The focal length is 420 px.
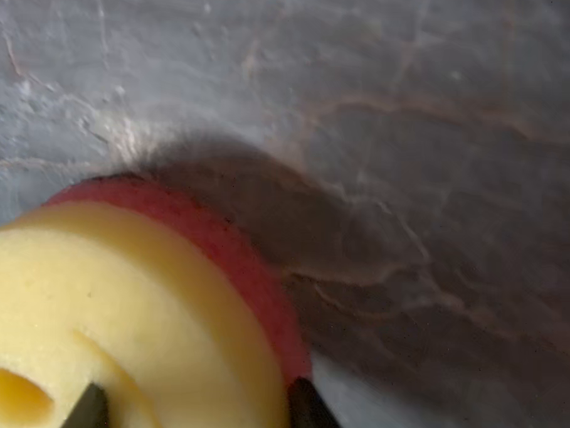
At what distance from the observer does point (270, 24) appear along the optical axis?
91mm

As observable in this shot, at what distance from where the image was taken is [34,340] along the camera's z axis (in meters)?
0.08

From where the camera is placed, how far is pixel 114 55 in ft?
0.33

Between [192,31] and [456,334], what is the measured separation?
0.287 ft

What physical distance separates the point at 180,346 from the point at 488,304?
67mm

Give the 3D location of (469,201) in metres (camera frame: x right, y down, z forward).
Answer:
(0.036, -0.003, 0.098)

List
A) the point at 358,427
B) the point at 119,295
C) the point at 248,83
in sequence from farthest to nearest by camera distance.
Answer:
the point at 358,427, the point at 248,83, the point at 119,295

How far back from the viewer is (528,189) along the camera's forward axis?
9.5 cm

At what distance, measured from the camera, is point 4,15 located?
100 mm

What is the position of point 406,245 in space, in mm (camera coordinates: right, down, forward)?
(25, 6, 103)

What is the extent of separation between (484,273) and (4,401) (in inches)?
4.26

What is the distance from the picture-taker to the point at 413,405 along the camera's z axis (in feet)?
0.38

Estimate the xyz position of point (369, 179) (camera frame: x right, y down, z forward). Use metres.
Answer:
(0.017, -0.008, 0.099)

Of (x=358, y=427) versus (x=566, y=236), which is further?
(x=358, y=427)

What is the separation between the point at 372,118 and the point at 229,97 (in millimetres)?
32

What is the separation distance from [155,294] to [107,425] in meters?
0.03

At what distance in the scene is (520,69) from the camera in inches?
3.47

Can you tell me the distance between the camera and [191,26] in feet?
0.31

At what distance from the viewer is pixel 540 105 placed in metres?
0.09

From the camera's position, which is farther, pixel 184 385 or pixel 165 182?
pixel 165 182

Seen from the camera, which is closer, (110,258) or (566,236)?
(110,258)

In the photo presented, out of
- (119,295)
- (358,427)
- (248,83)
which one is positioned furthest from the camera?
(358,427)
